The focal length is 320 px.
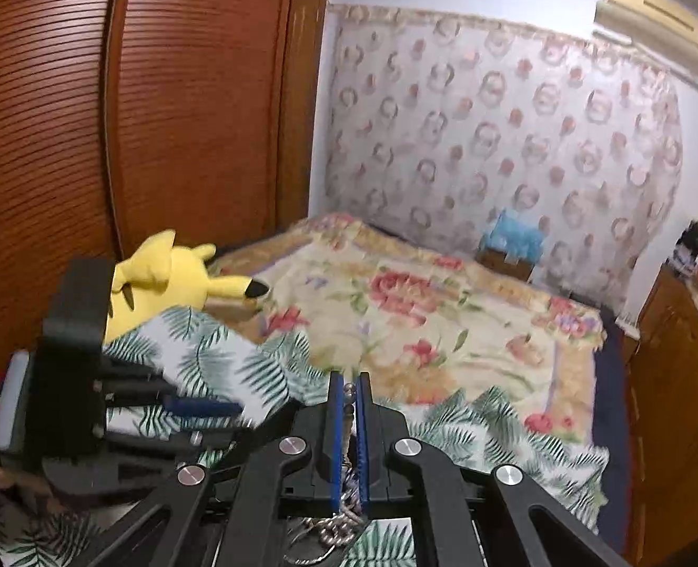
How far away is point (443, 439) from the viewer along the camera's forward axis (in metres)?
0.513

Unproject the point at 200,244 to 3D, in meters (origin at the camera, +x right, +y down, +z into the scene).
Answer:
(-0.557, -0.153, 1.124)

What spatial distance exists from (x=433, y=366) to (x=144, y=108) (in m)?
1.122

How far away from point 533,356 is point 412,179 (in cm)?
144.1

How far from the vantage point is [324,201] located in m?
2.429

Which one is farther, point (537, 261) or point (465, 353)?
point (537, 261)

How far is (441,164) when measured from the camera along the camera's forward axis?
72.76 inches

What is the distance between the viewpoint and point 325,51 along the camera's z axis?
1882mm

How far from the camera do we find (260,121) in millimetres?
1152

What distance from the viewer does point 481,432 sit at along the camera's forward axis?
53.4 cm

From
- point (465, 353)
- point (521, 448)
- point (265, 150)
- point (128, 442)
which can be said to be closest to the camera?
point (128, 442)

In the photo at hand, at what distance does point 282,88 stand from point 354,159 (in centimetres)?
103.8

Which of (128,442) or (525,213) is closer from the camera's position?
(128,442)

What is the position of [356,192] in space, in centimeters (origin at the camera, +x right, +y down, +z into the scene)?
(5.6, -64.8, 224.6)

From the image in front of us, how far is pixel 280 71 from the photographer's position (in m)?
1.104

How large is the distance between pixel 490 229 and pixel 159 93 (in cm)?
183.8

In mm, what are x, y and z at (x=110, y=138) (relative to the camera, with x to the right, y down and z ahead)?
(-675, -427, 672)

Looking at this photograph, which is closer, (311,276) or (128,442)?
(128,442)

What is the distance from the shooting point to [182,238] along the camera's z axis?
1.041m

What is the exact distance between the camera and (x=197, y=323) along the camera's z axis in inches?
17.97

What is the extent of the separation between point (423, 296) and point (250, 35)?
1.175 metres

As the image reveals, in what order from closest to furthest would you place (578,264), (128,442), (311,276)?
(128,442)
(311,276)
(578,264)

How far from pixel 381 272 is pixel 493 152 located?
1.108 metres
